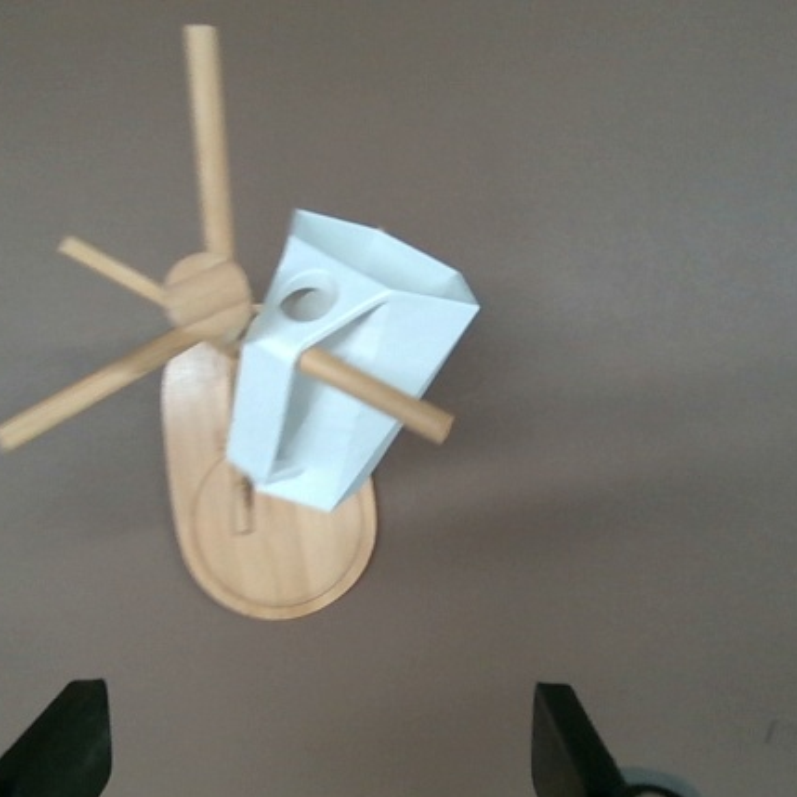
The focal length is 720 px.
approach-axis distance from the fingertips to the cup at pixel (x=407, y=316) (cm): 9.6
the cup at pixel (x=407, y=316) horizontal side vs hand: right
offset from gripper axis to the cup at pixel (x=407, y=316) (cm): right: 2.5, up: 10.2
